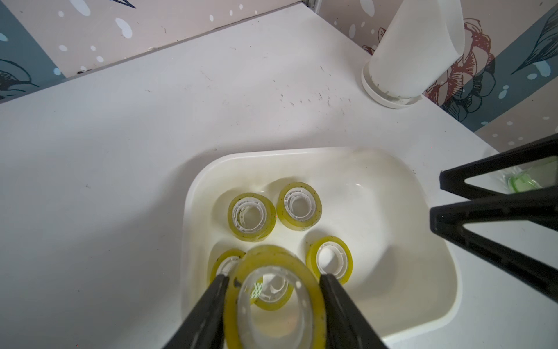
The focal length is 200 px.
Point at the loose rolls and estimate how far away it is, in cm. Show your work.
Location: (252, 216)
Edges: (227, 217), (275, 217)
Size in the image = 275 − 227 = 48 px
Real size ≈ 5.1 cm
Distance = focal length × real size ÷ size in the image = 200 × 5.1 ÷ 48 = 21.2 cm
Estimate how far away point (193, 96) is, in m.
0.31
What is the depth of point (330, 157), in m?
0.23
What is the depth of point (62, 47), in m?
0.30
